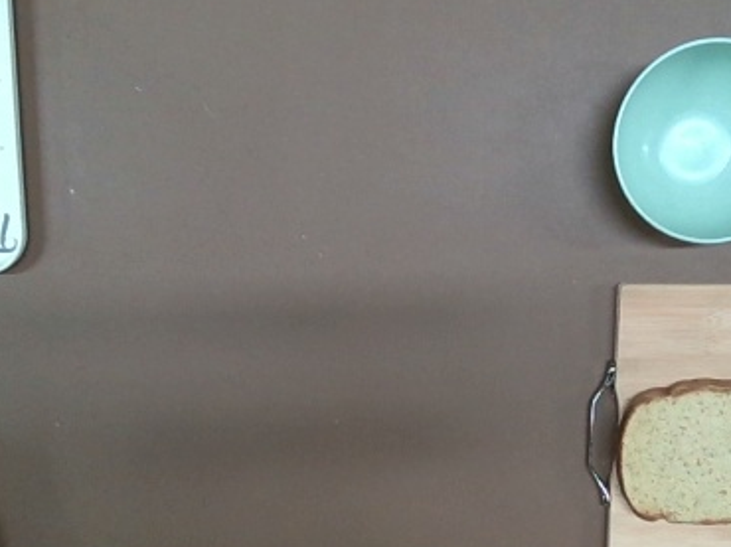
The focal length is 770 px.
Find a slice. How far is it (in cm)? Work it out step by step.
Position in the image: (714, 455)
Endpoints: (714, 380), (714, 522)
Span in pixels = 522 - 380 = 142 px
Physical span ≈ 11.2 cm
Depth = focal length * physical span / span in pixels = 770 * 11.2 / 142 = 60.7 cm
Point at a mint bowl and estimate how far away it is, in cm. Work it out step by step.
Position in the image: (714, 125)
Endpoints: (714, 38), (714, 241)
Span in pixels = 241 - 38 = 203 px
Physical span ≈ 13.4 cm
Depth = focal length * physical span / span in pixels = 770 * 13.4 / 203 = 50.8 cm
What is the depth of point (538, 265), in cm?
57.8
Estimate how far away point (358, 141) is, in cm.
56.7
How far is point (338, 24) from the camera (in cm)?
55.3
